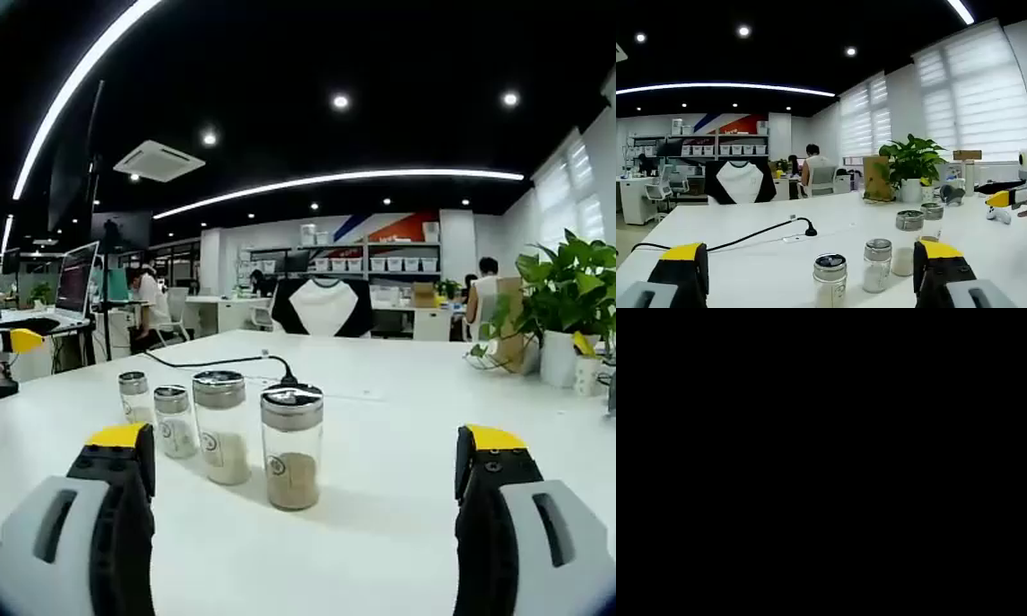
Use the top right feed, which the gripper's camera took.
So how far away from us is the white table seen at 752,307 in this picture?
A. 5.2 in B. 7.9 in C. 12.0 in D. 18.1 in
B.
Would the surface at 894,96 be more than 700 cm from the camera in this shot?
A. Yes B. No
B.
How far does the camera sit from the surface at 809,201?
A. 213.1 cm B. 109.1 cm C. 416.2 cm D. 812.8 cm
B.
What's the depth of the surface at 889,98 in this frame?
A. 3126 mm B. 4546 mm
A.
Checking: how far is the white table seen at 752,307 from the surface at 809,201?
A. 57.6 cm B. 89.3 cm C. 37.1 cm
B.
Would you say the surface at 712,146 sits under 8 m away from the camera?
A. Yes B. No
A.
